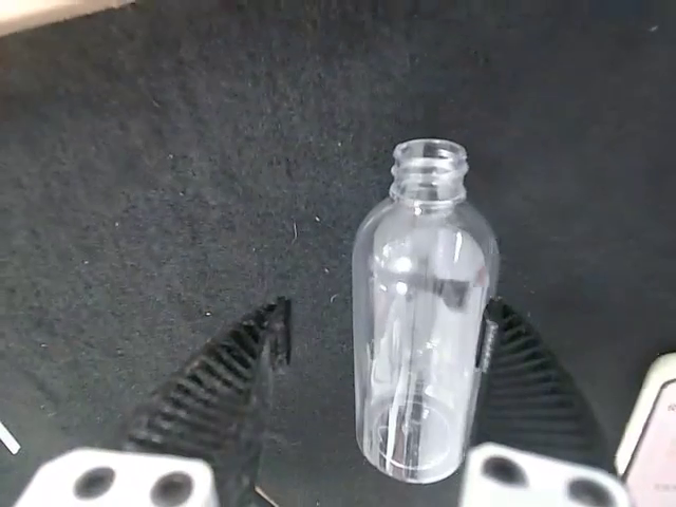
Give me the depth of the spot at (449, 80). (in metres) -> approx. 0.131 m
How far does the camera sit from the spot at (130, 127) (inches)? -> approx. 5.8 in
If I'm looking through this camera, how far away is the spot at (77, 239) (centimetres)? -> approx. 17.0 cm
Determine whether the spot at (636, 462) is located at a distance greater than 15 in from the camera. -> nope
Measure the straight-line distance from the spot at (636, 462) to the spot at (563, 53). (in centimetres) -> approx. 16.7 cm
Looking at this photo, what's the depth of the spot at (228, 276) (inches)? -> approx. 6.7 in
